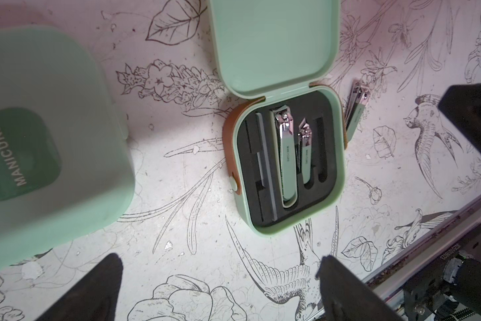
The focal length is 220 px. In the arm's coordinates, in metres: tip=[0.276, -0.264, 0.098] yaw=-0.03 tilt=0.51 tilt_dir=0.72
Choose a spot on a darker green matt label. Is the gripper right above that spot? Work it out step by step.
Darker green matt label: at (0, 144)
Going straight down, the gripper lands at: (180, 196)
Error right in the image ≈ -0.093 m
Error up in the image ≈ 0.048 m
Image right, in the arm's axes = (cos(yaw), sin(yaw)) = (cos(-0.03), sin(-0.03)) = (1.000, -0.030)
Image up, in the arm's axes = (-sin(yaw), cos(yaw)) = (0.030, 1.000)
Move = error right × image right + error up × image up = -0.093 × (1.000, -0.030) + 0.048 × (0.030, 1.000) = (-0.092, 0.051) m
Target = tip + move = (0.276, -0.264) + (-0.092, 0.051) = (0.184, -0.213) m
Length of the move = √((-0.092)² + 0.051²) = 0.105 m
Lined up (within 0.02 m)? 0.105 ≥ 0.02, so no
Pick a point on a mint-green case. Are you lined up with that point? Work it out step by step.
Mint-green case: at (24, 176)
Going straight down, the gripper lands at: (180, 196)
Error right in the image ≈ -0.086 m
Error up in the image ≈ 0.031 m
Image right, in the arm's axes = (cos(yaw), sin(yaw)) = (cos(-0.03), sin(-0.03)) = (1.000, -0.030)
Image up, in the arm's axes = (-sin(yaw), cos(yaw)) = (0.030, 1.000)
Move = error right × image right + error up × image up = -0.086 × (1.000, -0.030) + 0.031 × (0.030, 1.000) = (-0.085, 0.034) m
Target = tip + move = (0.276, -0.264) + (-0.085, 0.034) = (0.191, -0.230) m
Length of the move = √((-0.085)² + 0.034²) = 0.092 m
Lined up (within 0.02 m)? 0.092 ≥ 0.02, so no
